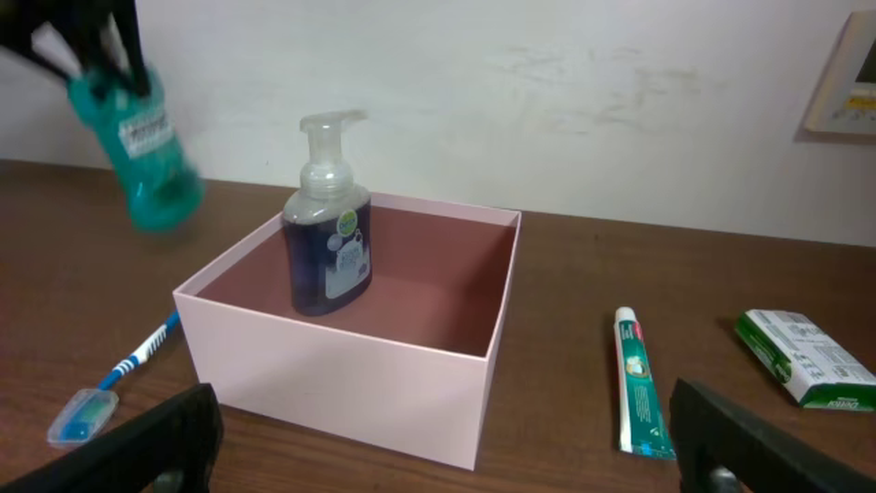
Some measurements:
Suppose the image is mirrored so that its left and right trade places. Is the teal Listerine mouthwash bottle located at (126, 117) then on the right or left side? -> right
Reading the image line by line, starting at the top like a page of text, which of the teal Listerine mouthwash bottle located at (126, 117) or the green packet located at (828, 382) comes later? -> the green packet
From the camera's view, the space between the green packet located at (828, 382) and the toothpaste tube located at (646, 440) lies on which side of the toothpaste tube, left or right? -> right
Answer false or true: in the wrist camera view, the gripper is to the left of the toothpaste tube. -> true
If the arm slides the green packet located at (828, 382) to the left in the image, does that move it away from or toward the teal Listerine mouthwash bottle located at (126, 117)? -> toward
